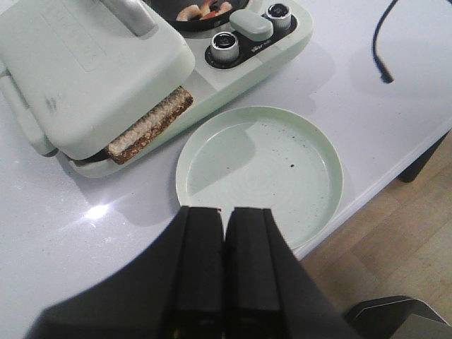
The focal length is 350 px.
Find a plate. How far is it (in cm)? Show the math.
Location: (259, 157)
Edges: (186, 143), (340, 197)
Size in pixels = sqrt((340 - 186)**2 + (197 - 143)**2) = 163 px
True size ~ 18.2 cm
Depth = focal length * true size / size in pixels = 350 * 18.2 / 163 = 39.1 cm
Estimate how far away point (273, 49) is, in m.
0.426
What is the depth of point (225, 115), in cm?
42.8
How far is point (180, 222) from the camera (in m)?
0.103
